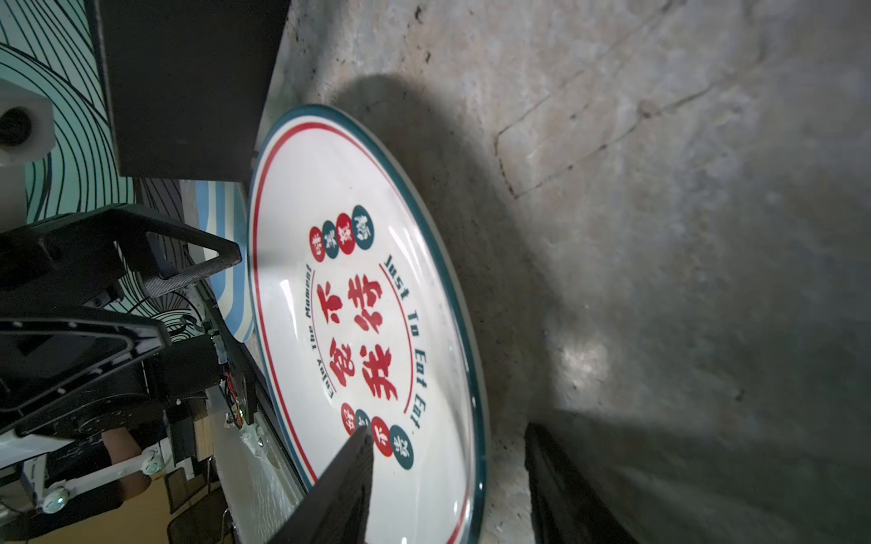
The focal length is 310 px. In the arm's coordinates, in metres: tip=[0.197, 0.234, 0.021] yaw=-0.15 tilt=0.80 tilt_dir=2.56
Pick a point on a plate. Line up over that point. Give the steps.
Plate: pixel (361, 314)
Going straight down, the gripper lands at: (461, 430)
Gap right in the picture: about -0.068 m
Gap up in the picture: about 0.021 m
Picture right, in the arm's axes = (cos(yaw), sin(yaw)) = (cos(-0.15), sin(-0.15)) = (0.989, -0.149)
Picture up, in the arm's axes = (-sin(yaw), cos(yaw)) = (0.149, 0.989)
Move = gap right * picture right + gap up * picture up = -0.068 * (0.989, -0.149) + 0.021 * (0.149, 0.989) = (-0.064, 0.031) m
Goal = tip + move = (0.197, 0.234) + (-0.064, 0.031) = (0.133, 0.265) m
Length of the move = sqrt((-0.064)^2 + 0.031^2) = 0.071 m
Lined up already (within 0.02 m)? 0.071 >= 0.02, so no
